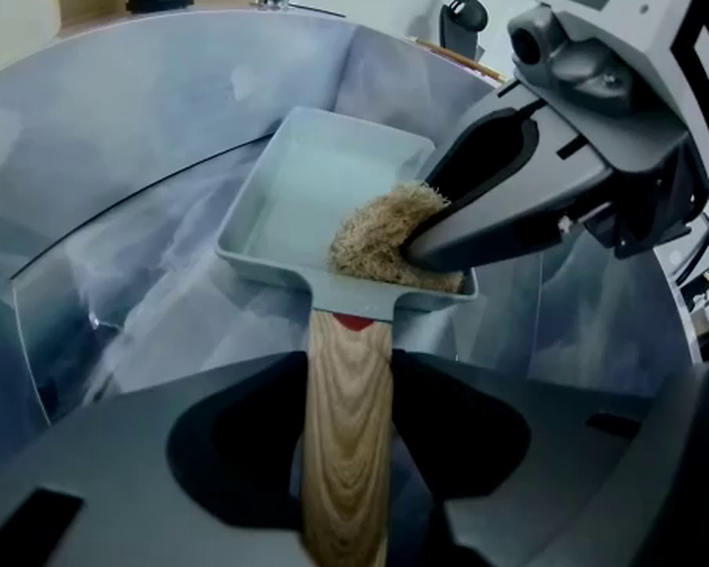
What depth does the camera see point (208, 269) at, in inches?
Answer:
approximately 5.6 inches
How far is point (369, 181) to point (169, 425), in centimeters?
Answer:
approximately 23.3 centimeters
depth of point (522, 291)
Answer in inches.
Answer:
approximately 8.1 inches
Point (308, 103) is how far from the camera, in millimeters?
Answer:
approximately 228 millimeters
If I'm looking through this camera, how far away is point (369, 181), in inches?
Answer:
approximately 8.8 inches
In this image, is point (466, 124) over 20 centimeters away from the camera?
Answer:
no
